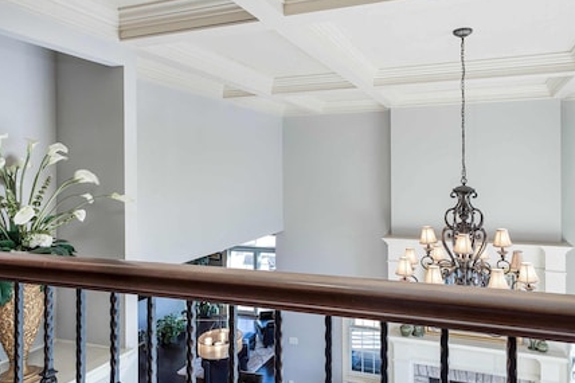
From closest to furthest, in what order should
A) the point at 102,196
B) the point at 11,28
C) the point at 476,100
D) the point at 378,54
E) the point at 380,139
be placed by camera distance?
the point at 11,28
the point at 102,196
the point at 378,54
the point at 476,100
the point at 380,139

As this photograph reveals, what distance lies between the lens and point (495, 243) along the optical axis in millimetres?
3121

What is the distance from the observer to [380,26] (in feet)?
9.08

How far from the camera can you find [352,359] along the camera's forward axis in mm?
6035

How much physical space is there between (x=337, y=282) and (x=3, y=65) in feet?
9.16

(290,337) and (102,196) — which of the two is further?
(290,337)

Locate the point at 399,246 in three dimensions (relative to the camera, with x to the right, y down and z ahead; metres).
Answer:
(1.46, 0.71, 5.20)

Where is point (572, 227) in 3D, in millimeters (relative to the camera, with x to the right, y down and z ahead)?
(3492, 450, 4661)

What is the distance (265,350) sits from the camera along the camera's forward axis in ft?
27.9

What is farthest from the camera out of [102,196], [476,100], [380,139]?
[380,139]

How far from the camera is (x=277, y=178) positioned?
631 cm

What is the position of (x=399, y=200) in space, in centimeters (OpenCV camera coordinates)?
(150, 12, 534)

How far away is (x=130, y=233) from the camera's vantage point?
3019 millimetres

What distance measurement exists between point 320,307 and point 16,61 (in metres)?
2.85

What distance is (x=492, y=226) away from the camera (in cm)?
485

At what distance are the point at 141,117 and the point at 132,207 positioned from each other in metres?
1.22

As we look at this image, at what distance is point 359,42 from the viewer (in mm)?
3119

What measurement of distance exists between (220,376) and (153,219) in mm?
3000

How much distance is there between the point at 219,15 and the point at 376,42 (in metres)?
1.26

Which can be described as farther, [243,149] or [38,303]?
[243,149]

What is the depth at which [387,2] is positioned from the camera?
201 cm

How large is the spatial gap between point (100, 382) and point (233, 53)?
8.32ft
